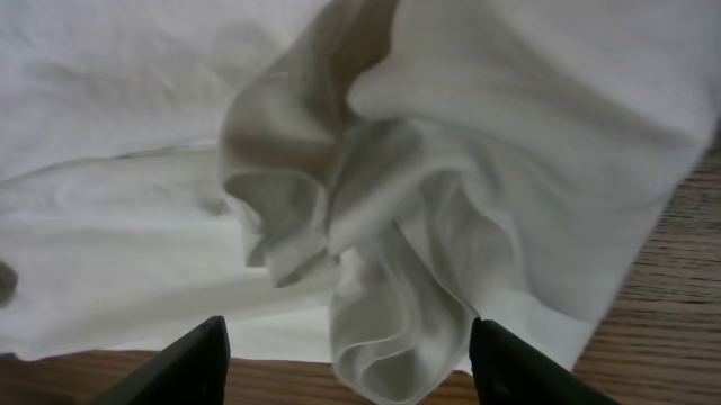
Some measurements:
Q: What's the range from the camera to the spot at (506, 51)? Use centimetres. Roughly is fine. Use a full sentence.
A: From the viewpoint of this photo, the spot at (506, 51) is 10 centimetres away.
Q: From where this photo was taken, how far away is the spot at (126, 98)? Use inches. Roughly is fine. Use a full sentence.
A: In camera coordinates, the spot at (126, 98) has a depth of 5 inches.
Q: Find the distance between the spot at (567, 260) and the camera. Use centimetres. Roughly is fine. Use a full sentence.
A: Looking through the camera, the spot at (567, 260) is about 13 centimetres away.
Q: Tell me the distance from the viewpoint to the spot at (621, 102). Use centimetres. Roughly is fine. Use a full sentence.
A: From the lens, the spot at (621, 102) is about 10 centimetres away.
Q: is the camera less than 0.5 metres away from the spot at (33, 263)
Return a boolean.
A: true
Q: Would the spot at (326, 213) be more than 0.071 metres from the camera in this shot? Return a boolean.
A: true
